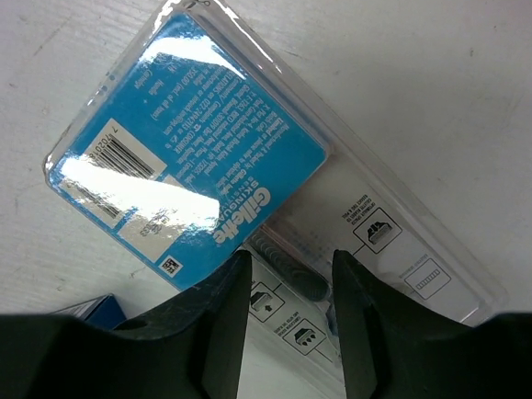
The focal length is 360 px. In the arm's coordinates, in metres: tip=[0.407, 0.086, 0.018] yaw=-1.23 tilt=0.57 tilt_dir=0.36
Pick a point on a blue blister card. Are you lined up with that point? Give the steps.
Blue blister card: at (188, 155)
Spot straight below the gripper: (285, 240)
Error right in the image ≈ -0.035 m
Error up in the image ≈ 0.040 m
Image right, in the arm's axes = (cos(yaw), sin(yaw)) = (cos(-1.23), sin(-1.23)) = (0.334, -0.942)
Image up, in the arm's axes = (-sin(yaw), cos(yaw)) = (0.942, 0.334)
Move = error right · image right + error up · image up = -0.035 · (0.334, -0.942) + 0.040 · (0.942, 0.334) = (0.026, 0.046) m
Goal = tip + move = (0.407, 0.086) + (0.026, 0.046) = (0.433, 0.132) m
Length of the move = √(0.026² + 0.046²) = 0.053 m
Lined up (within 0.02 m)? 0.053 ≥ 0.02, so no
